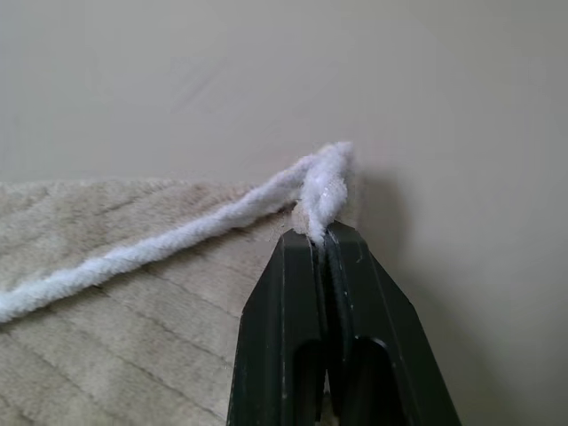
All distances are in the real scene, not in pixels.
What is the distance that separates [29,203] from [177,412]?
0.095m

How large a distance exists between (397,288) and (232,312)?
0.050 metres

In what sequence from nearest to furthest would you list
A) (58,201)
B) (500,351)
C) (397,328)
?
1. (397,328)
2. (500,351)
3. (58,201)

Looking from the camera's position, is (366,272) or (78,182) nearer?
(366,272)

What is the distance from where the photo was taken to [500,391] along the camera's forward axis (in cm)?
8.6

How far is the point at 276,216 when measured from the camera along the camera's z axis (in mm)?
107

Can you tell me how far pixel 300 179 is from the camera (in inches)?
4.18

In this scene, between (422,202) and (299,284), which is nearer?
(299,284)

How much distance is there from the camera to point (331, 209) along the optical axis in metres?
0.088

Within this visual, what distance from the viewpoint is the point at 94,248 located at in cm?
11.2

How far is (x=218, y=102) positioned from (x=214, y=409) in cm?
12.0

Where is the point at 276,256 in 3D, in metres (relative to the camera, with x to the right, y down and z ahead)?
(-0.001, 0.009, 0.077)

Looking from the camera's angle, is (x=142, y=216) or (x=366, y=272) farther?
(x=142, y=216)

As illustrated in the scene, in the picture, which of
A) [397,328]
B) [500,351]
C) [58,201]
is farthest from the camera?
[58,201]

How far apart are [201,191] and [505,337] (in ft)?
0.322

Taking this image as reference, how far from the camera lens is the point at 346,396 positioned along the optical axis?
0.063 metres

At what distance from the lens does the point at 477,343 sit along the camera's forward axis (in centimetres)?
9.2

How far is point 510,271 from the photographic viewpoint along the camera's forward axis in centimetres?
10.1

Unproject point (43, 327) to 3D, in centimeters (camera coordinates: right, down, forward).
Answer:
(-7.2, 3.4, 10.4)

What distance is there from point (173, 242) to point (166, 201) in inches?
0.71

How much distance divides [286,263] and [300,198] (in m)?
0.034

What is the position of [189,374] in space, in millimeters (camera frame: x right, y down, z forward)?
(-24, 43, 92)

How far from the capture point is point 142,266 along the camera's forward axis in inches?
4.28
